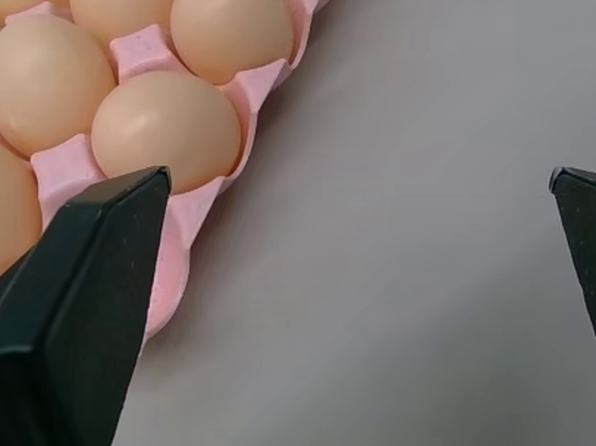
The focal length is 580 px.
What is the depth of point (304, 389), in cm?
14.9
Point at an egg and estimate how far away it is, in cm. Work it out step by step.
Pixel: (171, 119)
Endpoints: (97, 113), (240, 148)
Span in pixels = √((240 - 97)² + (148 - 113)²) = 147 px
True span ≈ 4.0 cm
Depth = focal length · true span / span in pixels = 580 · 4.0 / 147 = 15.8 cm
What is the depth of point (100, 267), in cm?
6.9
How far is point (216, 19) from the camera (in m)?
0.17
